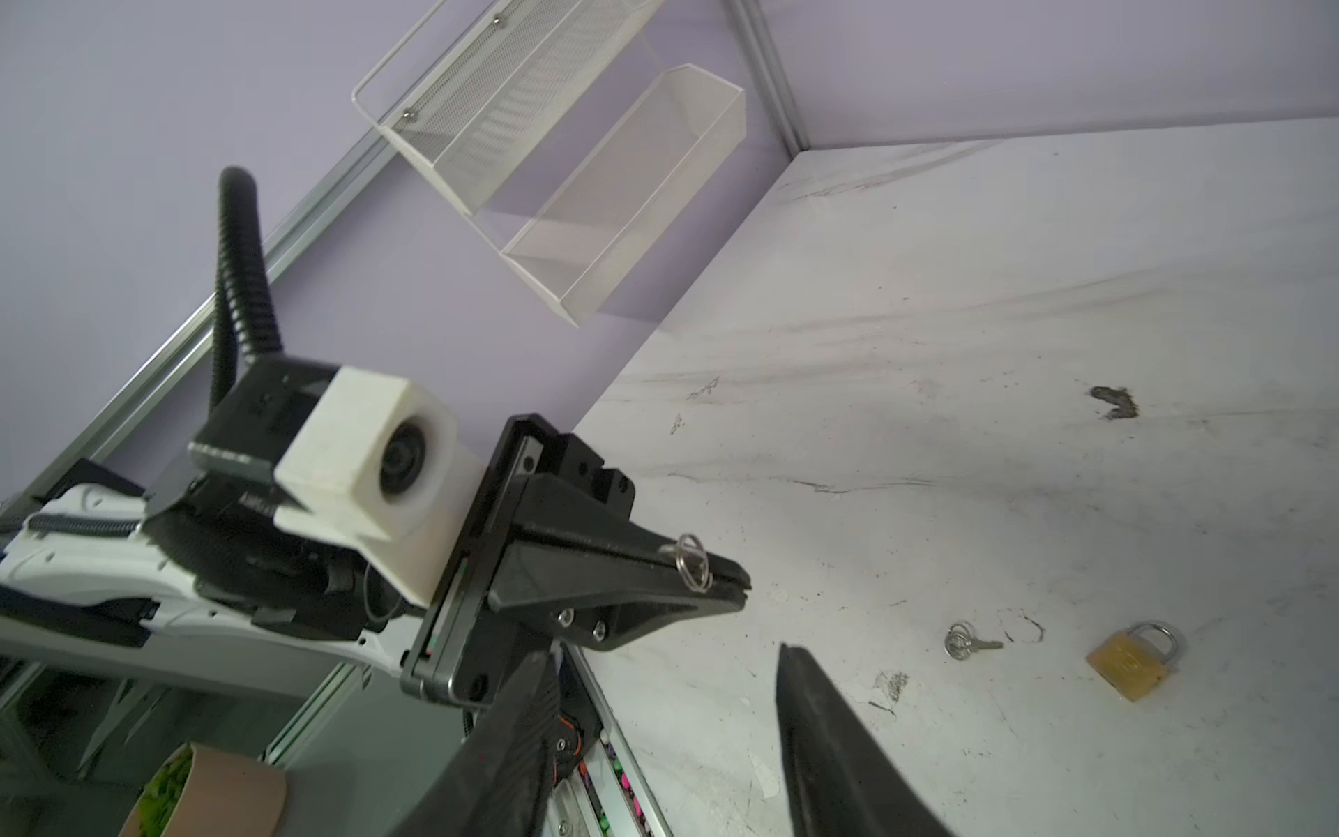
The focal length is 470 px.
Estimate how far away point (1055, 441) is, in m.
0.34
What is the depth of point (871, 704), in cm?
32.1
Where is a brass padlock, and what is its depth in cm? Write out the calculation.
Pixel: (1127, 658)
Opposite edges: (1108, 682), (1169, 628)
Apparent size = √((1169 − 1108)² + (682 − 628)²) = 81 px
Actual size ≈ 4.6 cm
Distance from the camera = focal length × actual size ÷ apparent size = 470 × 4.6 ÷ 81 = 26.7 cm
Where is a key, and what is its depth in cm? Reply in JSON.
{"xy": [959, 643], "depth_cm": 31.2}
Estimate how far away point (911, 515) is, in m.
0.37
